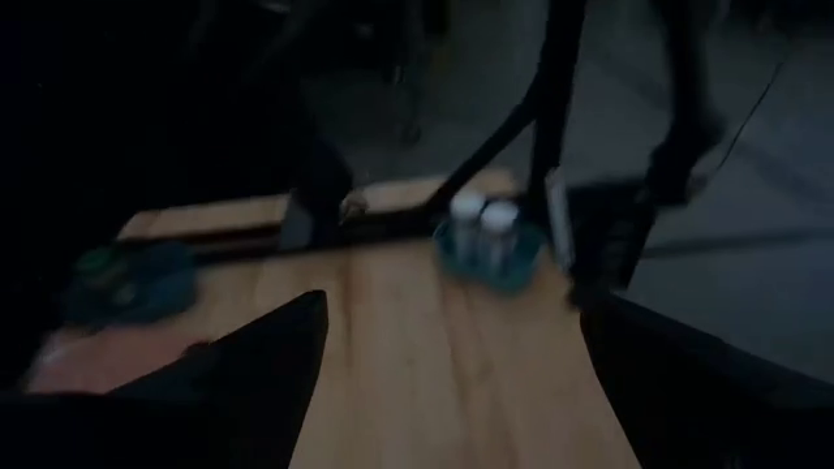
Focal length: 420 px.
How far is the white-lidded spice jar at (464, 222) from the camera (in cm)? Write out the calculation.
Actual span ≈ 10.4 cm
Opposite edges: (458, 260), (469, 192)
Span in the image = sqrt((469 - 458)^2 + (260 - 192)^2) = 69 px
Distance from the camera = focal length * actual span / span in the image = 420 * 10.4 / 69 = 63.3 cm
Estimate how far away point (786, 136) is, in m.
2.72
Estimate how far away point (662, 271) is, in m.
1.88
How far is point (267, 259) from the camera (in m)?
0.72
